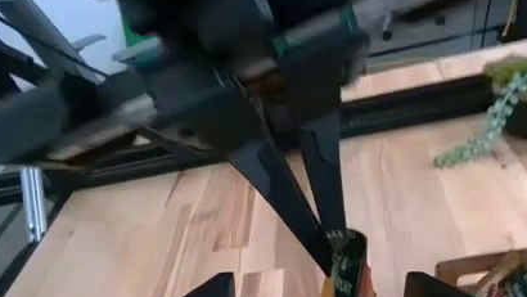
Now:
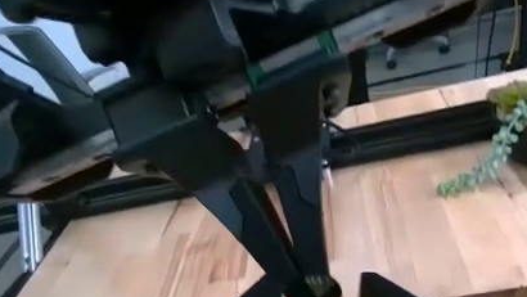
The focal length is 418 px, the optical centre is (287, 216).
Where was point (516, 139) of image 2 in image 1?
[510, 112]
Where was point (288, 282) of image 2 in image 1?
[310, 237]
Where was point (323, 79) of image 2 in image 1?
[345, 51]
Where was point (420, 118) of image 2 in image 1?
[418, 91]
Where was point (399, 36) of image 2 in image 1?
[407, 14]
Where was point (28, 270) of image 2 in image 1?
[34, 240]
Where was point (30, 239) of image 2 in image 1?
[34, 210]
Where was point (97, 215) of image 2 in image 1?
[98, 187]
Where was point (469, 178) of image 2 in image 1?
[465, 149]
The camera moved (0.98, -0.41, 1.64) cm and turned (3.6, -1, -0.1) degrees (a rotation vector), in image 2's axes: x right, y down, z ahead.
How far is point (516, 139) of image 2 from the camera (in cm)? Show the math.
In image 1: (510, 112)
Lens distortion: small
Without the rotation = (510, 112) rotated by (-3.6, 1, 0.1) degrees = (517, 139)
Parallax in x = 517 - 516 = 1 px, too small to triangulate
Estimated depth ≈ 43.8 cm
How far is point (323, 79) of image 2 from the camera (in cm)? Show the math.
In image 1: (345, 51)
Lens distortion: small
Without the rotation = (345, 51) rotated by (-3.6, 1, 0.1) degrees = (351, 80)
Parallax in x = 351 - 323 = 28 px
Pixels from centre = 351 - 287 = 64 px
Depth = (focal length · move right - pixels from centre · move ahead) / parallax = (418 · 0.98 - 64 · 1.64) / 28 = (409.64 - 104.96) / 28 = 304.68 / 28 = 10.9 cm
